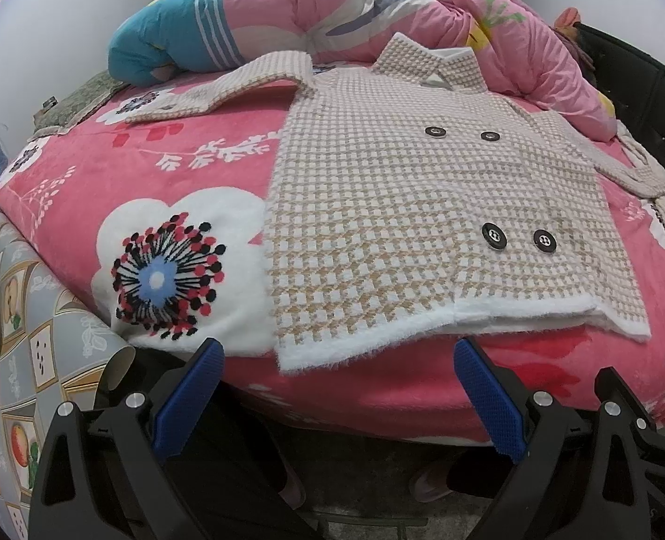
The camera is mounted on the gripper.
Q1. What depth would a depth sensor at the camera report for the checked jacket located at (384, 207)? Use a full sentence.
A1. The checked jacket located at (384, 207) appears at a camera distance of 24.3 centimeters.

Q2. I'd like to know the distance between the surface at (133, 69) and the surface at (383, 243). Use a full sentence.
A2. The 3D distance between the surface at (133, 69) and the surface at (383, 243) comes to 86.5 centimeters.

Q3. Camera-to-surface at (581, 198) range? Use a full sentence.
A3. Along the camera's viewing axis, the surface at (581, 198) is 26.8 centimeters out.

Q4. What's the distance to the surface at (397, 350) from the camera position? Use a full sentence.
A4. The distance from the camera to the surface at (397, 350) is 19.9 centimeters.

